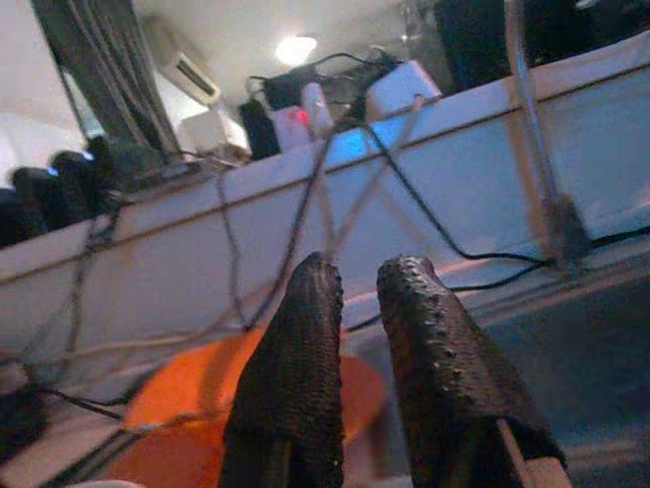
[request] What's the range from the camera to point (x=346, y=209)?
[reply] About 48.3 centimeters from the camera.
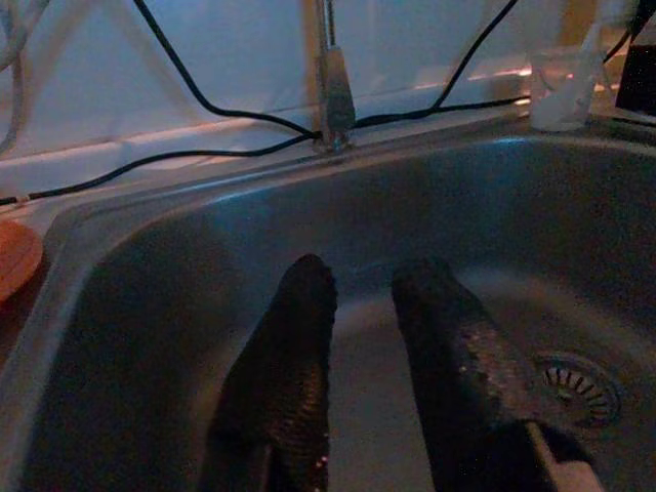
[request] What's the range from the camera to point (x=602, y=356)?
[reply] About 38.1 centimeters from the camera.
